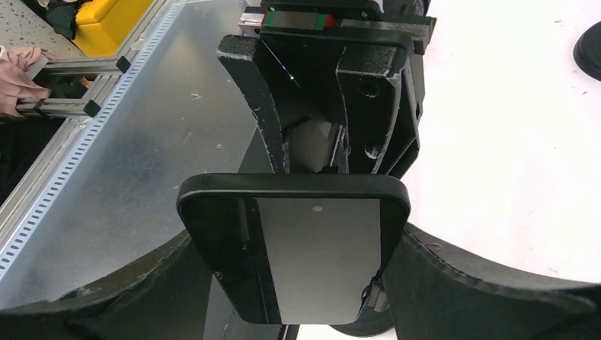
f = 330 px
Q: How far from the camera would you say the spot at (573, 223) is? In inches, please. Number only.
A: 12.7
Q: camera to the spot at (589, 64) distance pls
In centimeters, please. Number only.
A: 40.3
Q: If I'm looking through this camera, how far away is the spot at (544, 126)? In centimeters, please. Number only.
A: 38.5
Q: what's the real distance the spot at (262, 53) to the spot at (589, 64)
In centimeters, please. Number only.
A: 46.1
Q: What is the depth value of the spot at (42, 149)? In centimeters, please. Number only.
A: 63.3
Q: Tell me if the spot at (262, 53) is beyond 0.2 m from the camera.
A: No.
